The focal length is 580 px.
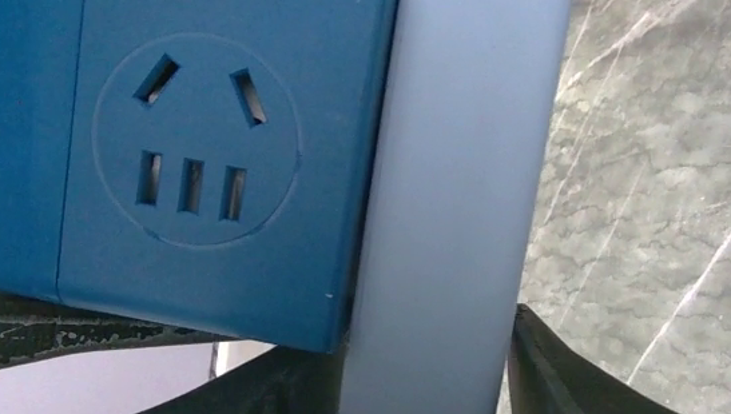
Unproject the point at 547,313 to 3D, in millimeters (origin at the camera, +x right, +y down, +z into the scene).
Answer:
(76, 44, 231)

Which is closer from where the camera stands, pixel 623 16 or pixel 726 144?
pixel 726 144

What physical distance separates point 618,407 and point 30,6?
0.101 meters

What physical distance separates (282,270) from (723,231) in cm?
14.2

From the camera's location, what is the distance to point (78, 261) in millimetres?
95

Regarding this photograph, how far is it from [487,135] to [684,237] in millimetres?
124

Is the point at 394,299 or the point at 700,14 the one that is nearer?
the point at 394,299

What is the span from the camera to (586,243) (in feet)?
0.709

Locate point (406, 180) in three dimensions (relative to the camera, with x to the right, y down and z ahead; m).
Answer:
(0.007, -0.004, 0.090)

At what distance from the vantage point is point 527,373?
10.7cm

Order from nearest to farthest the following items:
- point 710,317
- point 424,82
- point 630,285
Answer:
point 424,82
point 710,317
point 630,285

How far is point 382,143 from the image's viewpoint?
90 millimetres

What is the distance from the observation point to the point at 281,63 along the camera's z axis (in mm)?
86

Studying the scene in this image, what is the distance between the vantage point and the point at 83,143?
0.303 feet

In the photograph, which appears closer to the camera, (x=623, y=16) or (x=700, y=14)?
(x=700, y=14)

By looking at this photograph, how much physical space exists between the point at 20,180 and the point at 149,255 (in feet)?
0.072

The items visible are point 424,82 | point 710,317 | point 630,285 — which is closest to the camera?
point 424,82

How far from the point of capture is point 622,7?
21.3 cm

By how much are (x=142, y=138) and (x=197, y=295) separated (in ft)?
0.080

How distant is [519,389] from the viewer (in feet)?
0.399

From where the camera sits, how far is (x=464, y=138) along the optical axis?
0.088 metres

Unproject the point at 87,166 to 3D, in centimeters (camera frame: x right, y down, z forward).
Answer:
(-4.0, -0.6, 9.3)

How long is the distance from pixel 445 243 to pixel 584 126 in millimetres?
159
